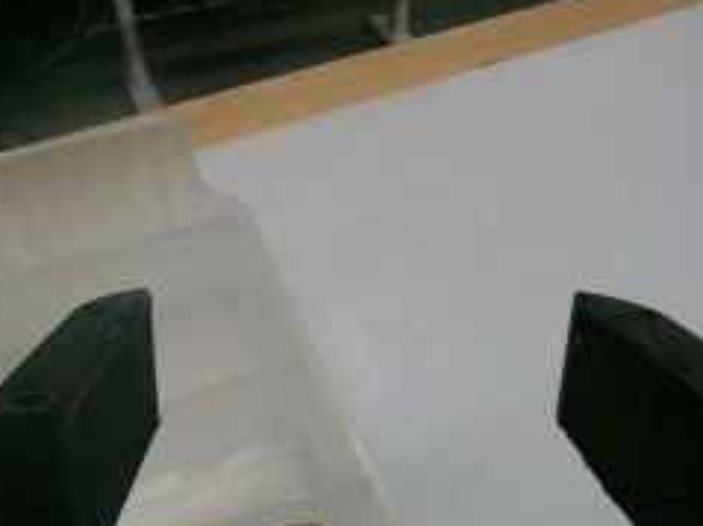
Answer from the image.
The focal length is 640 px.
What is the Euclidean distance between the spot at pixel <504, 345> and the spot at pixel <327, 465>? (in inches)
Looks like 4.0 in.

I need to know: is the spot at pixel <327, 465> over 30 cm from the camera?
Nope

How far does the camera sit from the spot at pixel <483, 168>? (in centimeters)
39.0 cm from the camera.

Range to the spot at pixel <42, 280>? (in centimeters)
Depth: 24.2 cm.

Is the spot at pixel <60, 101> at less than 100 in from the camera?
Yep

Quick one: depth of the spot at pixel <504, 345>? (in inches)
Maybe 11.8 in.

